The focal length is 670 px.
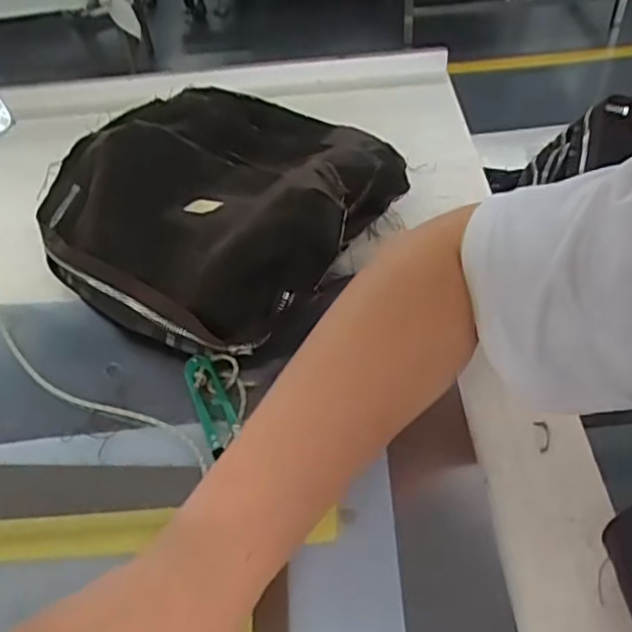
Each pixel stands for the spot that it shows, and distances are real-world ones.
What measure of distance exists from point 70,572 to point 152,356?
148 mm

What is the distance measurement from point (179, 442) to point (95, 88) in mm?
488

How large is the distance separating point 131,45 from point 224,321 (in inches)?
82.62

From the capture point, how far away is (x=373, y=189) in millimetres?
503

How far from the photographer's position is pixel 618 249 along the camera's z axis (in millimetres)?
282

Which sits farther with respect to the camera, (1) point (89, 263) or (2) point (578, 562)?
(1) point (89, 263)

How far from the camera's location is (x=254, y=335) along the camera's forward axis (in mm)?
432

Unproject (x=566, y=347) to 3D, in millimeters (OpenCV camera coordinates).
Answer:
(122, 15, 327)

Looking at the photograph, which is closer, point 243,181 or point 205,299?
point 205,299

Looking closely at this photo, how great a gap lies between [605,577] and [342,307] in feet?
0.641

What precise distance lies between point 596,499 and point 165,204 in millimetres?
367

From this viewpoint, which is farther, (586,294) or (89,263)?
(89,263)

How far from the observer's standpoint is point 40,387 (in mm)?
444

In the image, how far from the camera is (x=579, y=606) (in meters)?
0.341

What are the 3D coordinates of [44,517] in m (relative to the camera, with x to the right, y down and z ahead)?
(-0.153, 0.114, 0.378)

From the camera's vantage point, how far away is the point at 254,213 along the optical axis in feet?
1.486

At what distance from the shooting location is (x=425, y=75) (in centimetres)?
72.2

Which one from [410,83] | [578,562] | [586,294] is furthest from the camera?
[410,83]

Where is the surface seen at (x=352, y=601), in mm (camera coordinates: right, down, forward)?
(18, 143, 336)

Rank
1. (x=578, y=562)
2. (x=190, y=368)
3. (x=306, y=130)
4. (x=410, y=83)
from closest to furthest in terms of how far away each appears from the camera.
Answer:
(x=578, y=562) < (x=190, y=368) < (x=306, y=130) < (x=410, y=83)

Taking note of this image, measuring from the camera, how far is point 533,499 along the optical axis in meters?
0.378

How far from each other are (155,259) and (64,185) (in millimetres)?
119

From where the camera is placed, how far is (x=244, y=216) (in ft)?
1.512
